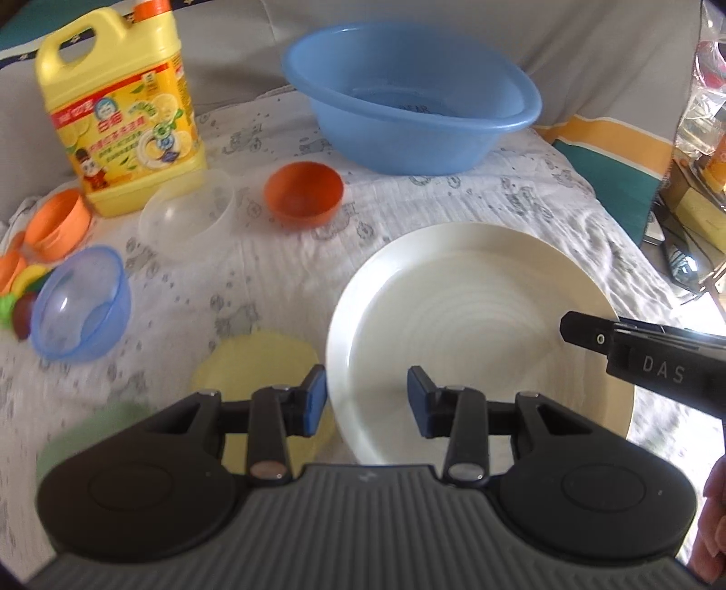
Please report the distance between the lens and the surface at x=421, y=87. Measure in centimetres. 40.8 cm.
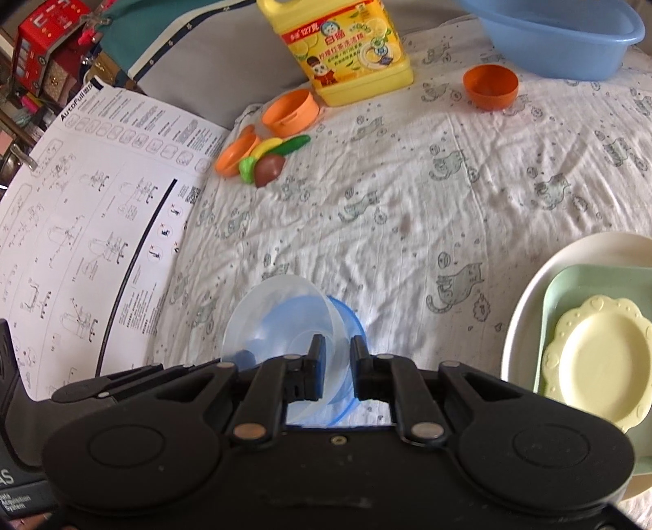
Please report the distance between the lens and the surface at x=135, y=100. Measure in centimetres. 56.1 cm.
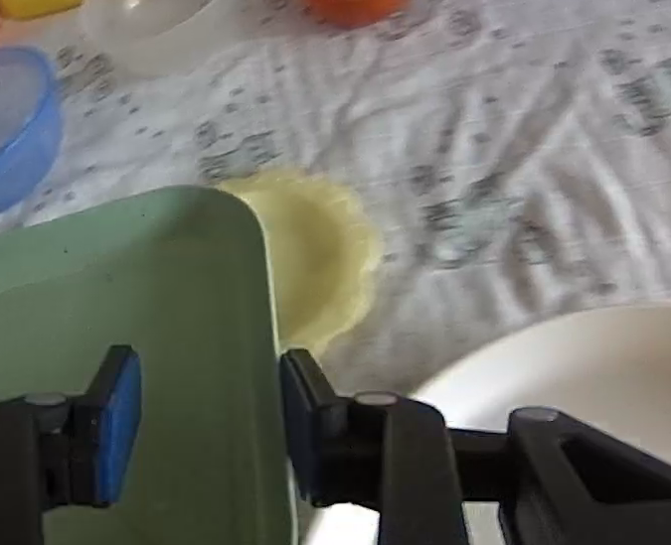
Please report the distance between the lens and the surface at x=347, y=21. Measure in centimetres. 34.8 cm.
